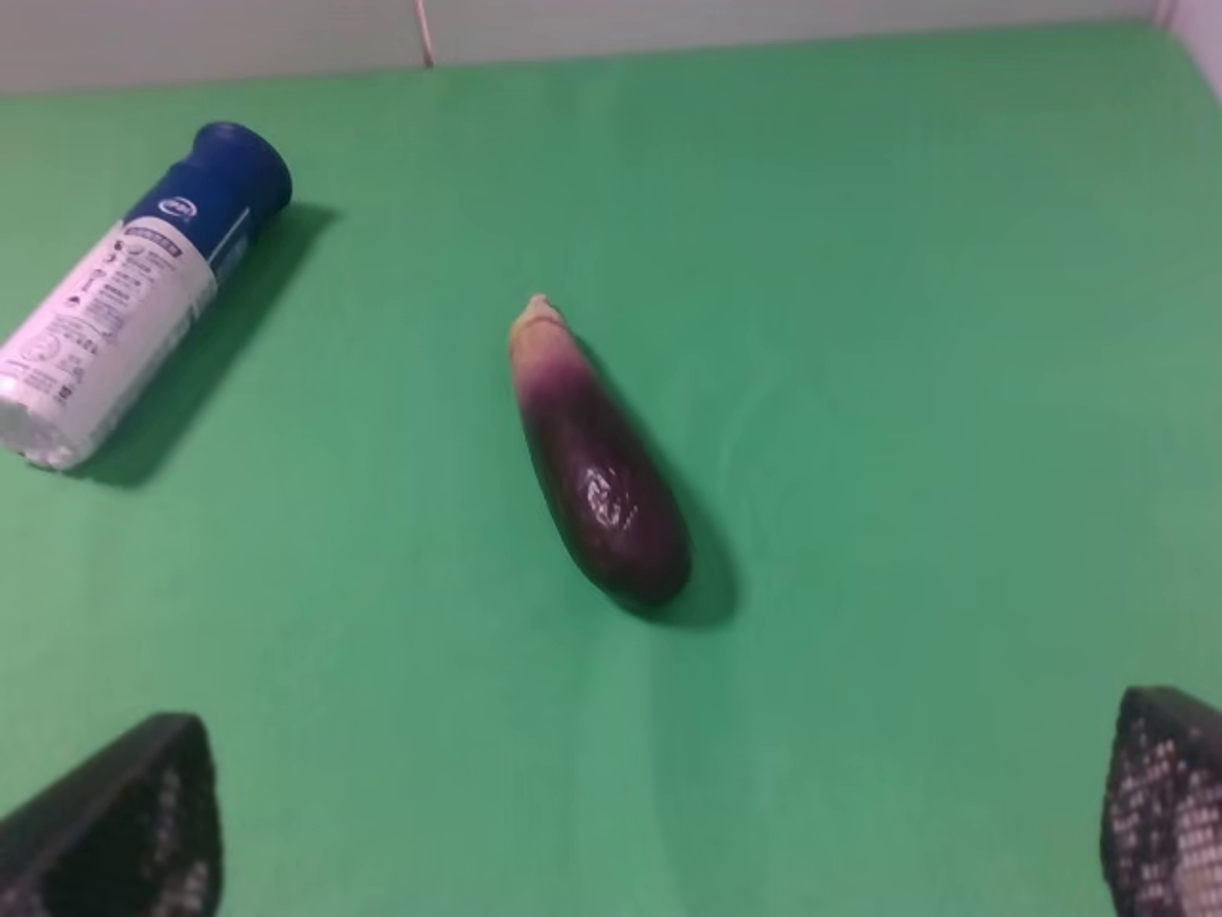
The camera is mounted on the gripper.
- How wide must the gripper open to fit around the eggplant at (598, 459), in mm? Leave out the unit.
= 40
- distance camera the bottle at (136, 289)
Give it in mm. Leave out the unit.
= 460
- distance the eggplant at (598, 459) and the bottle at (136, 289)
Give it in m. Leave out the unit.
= 0.20
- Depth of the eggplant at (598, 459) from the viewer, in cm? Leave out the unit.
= 40
